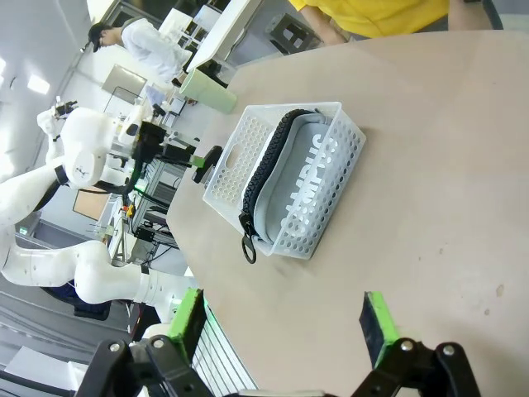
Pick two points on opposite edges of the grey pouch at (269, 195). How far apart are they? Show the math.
Actual span ≈ 21.8 cm
Endpoints: (243, 252), (308, 111)
Span in pixels = sqrt((308 - 243)^2 + (252 - 111)^2) = 155 px
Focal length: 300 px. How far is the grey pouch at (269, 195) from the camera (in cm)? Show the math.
Depth = focal length * actual span / span in pixels = 300 * 21.8 / 155 = 42.2 cm
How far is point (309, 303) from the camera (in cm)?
37.8
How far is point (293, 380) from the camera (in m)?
0.348
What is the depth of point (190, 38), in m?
3.217
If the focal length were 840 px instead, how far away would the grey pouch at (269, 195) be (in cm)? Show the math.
Depth = focal length * actual span / span in pixels = 840 * 21.8 / 155 = 118.1 cm
